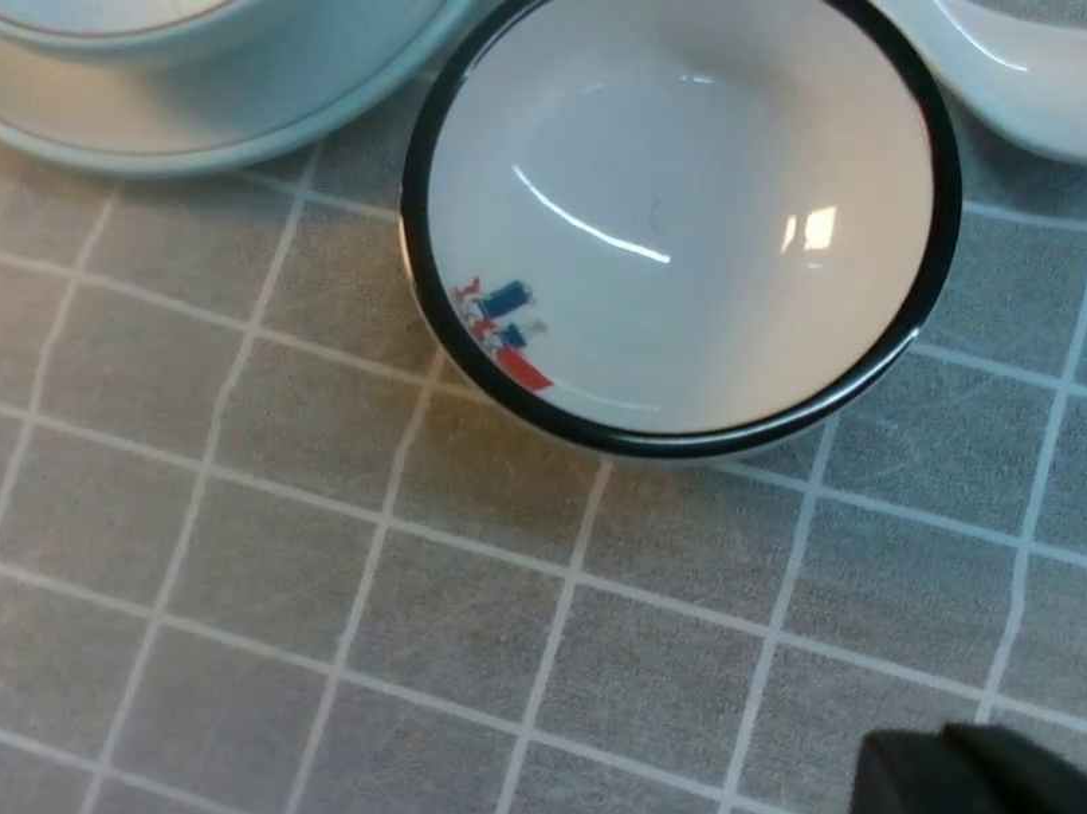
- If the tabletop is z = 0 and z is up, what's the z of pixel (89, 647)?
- 0 mm.
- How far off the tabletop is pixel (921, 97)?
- 52 mm.
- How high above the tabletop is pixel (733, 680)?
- 0 mm.
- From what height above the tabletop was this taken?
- 290 mm.
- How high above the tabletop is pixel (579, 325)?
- 25 mm.
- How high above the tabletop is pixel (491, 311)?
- 38 mm.
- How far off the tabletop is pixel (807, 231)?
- 28 mm.
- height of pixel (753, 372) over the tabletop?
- 38 mm.
